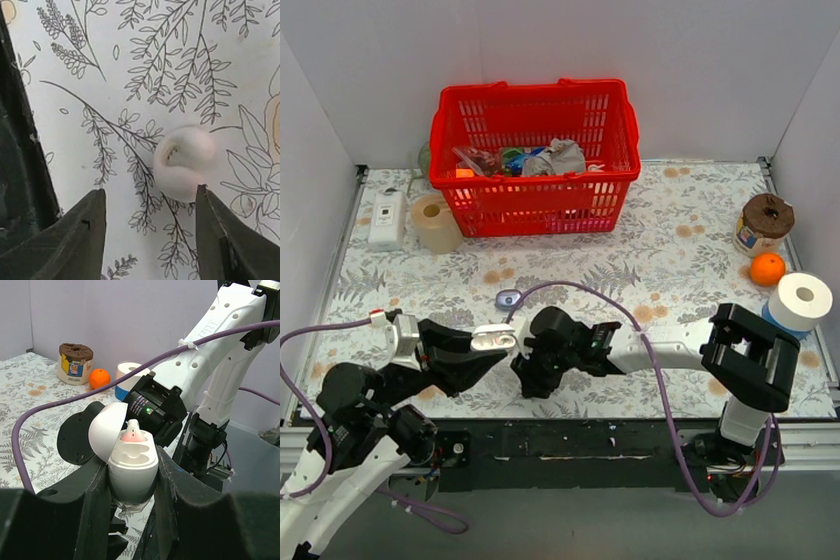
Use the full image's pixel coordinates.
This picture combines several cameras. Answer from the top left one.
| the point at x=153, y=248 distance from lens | 0.177 metres |
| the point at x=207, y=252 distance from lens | 0.116 metres |
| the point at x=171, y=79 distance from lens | 0.167 metres |
